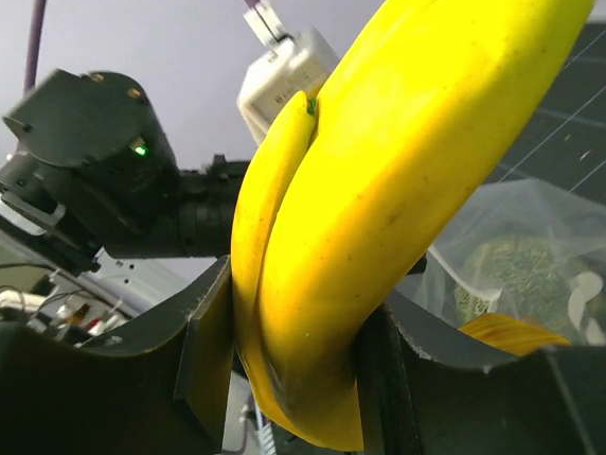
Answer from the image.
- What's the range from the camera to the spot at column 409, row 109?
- roughly 0.069 meters
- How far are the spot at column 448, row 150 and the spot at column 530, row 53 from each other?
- roughly 0.019 meters
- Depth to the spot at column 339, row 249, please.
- roughly 0.080 meters
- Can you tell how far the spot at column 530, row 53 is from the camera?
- roughly 0.063 meters
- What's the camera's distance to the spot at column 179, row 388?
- roughly 0.074 meters
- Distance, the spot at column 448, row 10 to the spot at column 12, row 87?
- roughly 0.784 meters
